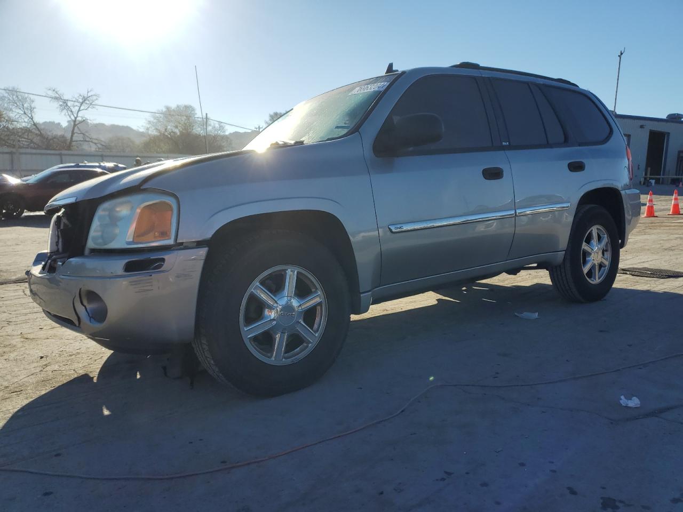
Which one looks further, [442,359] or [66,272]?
[442,359]

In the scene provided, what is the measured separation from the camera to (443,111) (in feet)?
12.3

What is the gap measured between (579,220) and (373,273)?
227cm

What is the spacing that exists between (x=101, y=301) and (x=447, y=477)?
175 centimetres

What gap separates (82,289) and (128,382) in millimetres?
874

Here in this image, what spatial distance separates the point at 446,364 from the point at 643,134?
45274 millimetres

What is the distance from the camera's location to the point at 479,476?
82.9 inches

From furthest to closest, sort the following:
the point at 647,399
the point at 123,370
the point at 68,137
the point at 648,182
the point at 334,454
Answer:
the point at 68,137 → the point at 648,182 → the point at 123,370 → the point at 647,399 → the point at 334,454

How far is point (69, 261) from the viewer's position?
2.64m

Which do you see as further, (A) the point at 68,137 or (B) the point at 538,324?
(A) the point at 68,137

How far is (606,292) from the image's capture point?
15.9ft

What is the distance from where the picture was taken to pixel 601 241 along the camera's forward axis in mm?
4781

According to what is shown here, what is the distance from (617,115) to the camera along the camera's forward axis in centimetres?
4000

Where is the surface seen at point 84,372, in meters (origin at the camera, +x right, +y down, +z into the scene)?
(-1.61, 0.73, 3.39)

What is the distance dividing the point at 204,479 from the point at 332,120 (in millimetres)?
2375

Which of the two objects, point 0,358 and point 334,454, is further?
point 0,358

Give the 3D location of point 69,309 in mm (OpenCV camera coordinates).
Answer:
(-1349, 263, 2682)

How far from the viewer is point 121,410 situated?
2.82m

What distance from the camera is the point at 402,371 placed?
325 cm

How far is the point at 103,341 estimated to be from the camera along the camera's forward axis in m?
2.66

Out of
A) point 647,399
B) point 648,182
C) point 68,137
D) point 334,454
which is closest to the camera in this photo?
point 334,454

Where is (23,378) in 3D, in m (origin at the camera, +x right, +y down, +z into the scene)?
(-1.91, 0.74, 3.26)

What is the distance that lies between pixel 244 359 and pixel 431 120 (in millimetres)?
1699
